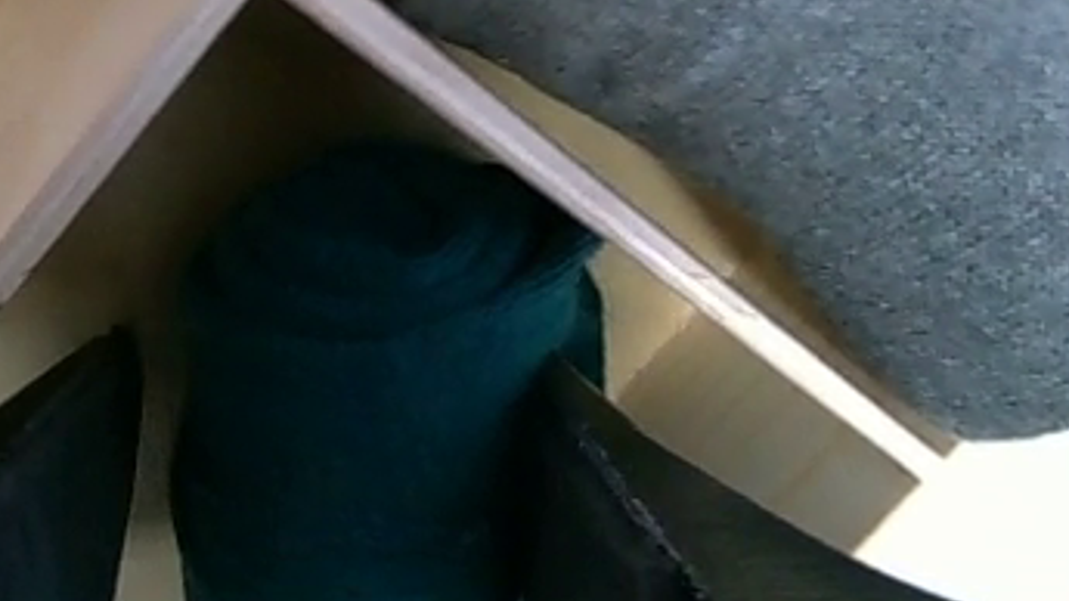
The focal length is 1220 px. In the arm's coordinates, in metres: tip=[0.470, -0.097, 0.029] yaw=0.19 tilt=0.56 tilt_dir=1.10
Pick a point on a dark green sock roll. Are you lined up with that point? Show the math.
Dark green sock roll: at (367, 556)
Spot straight below the gripper: (319, 365)
Gap right in the picture ≈ -0.006 m, ignoring height (the point only appears right of the landing spot because of the viewpoint)
Gap up in the picture ≈ -0.003 m
Picture right, in the arm's axes = (cos(yaw), sin(yaw)) = (cos(0.19), sin(0.19)) = (0.982, 0.189)
Picture up, in the arm's axes = (-sin(yaw), cos(yaw)) = (-0.189, 0.982)
Move = gap right × picture right + gap up × picture up = -0.006 × (0.982, 0.189) + (-0.003) × (-0.189, 0.982) = (-0.005, -0.004) m
Target = tip + move = (0.470, -0.097) + (-0.005, -0.004) = (0.465, -0.101) m
Distance to move = √((-0.005)² + (-0.004)²) = 0.006 m
Lined up (within 0.02 m)? 0.006 < 0.02, so yes
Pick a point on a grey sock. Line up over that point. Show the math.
Grey sock: at (838, 91)
Spot straight below the gripper: (319, 365)
Gap right in the picture ≈ 0.044 m
Gap up in the picture ≈ 0.040 m
Picture right, in the arm's axes = (cos(yaw), sin(yaw)) = (cos(0.19), sin(0.19)) = (0.982, 0.189)
Picture up, in the arm's axes = (-sin(yaw), cos(yaw)) = (-0.189, 0.982)
Move = gap right × picture right + gap up × picture up = 0.044 × (0.982, 0.189) + 0.040 × (-0.189, 0.982) = (0.036, 0.048) m
Target = tip + move = (0.470, -0.097) + (0.036, 0.048) = (0.506, -0.049) m
Distance to move = √(0.036² + 0.048²) = 0.060 m
Lined up already (within 0.02 m)? 0.060 ≥ 0.02, so no
